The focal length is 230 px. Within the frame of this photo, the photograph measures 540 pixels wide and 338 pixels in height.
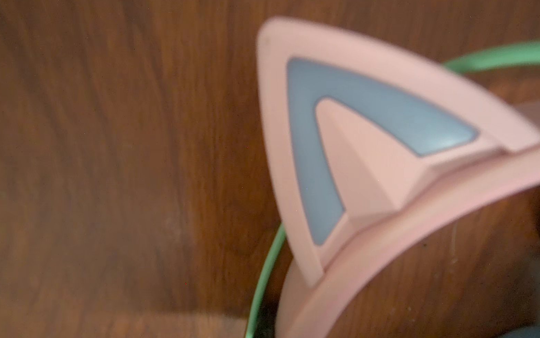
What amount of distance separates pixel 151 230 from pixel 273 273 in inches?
1.76

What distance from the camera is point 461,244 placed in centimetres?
8.7

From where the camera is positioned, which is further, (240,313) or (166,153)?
(240,313)

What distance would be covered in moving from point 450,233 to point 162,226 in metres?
0.106

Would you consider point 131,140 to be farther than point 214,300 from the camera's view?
No

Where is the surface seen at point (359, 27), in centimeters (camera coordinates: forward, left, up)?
(6.2, -2.4, 3.5)

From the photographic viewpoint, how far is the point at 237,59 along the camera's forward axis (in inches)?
2.51

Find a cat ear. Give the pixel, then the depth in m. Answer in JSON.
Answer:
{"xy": [339, 154], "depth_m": 0.051}

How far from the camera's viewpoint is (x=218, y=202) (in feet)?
0.251

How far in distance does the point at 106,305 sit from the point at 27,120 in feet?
0.204

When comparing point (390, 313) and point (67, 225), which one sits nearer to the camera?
point (67, 225)

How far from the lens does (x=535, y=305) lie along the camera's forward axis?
0.334ft

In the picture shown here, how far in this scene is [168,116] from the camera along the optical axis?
0.222 feet

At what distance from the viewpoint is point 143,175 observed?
73 mm

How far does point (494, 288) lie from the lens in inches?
3.79

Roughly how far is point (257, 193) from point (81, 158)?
0.050m

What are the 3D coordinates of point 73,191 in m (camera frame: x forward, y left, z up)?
(0.073, 0.058, -0.006)

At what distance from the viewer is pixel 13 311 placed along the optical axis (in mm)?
86
